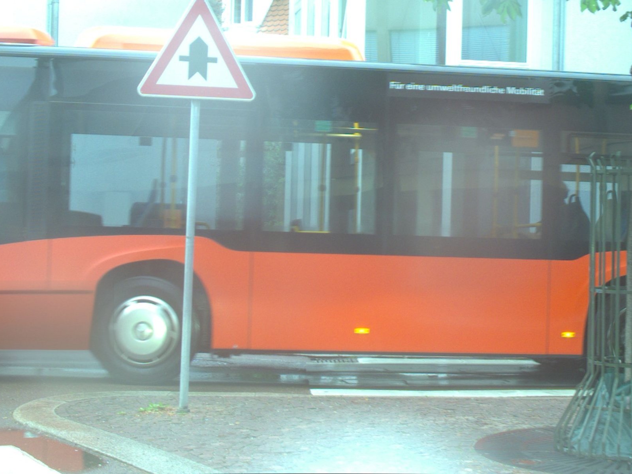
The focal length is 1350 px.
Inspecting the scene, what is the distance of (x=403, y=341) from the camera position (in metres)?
11.8

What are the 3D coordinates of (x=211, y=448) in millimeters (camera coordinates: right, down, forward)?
(-701, 1410, 9089)

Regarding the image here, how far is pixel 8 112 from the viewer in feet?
37.1

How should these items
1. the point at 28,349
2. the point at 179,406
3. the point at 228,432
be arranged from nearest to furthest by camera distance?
the point at 228,432, the point at 179,406, the point at 28,349

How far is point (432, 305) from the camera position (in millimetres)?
11818

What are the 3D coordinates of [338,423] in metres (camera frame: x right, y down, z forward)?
(0.16, 1.29, 9.43)

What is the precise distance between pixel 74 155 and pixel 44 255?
2.87ft

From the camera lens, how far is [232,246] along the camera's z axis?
11.6 metres

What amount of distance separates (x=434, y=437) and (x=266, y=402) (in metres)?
1.85

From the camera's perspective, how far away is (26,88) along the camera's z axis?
11289 mm

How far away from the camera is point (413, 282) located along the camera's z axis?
11.8m

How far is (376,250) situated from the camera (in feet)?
38.7

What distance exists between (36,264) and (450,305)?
3578 mm

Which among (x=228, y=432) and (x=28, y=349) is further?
(x=28, y=349)

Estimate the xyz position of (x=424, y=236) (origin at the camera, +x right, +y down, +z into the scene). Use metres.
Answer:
(0.95, 0.00, 11.88)

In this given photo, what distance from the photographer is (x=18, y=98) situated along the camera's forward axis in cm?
1124

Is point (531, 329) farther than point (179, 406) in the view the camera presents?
Yes

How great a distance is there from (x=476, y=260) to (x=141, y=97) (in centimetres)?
372

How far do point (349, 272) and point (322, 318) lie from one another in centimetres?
46

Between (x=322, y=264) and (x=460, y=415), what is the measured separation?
2.27 m

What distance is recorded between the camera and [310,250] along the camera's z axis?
9549mm

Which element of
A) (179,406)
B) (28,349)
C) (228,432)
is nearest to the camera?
(228,432)

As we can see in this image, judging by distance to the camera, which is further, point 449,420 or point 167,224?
point 167,224
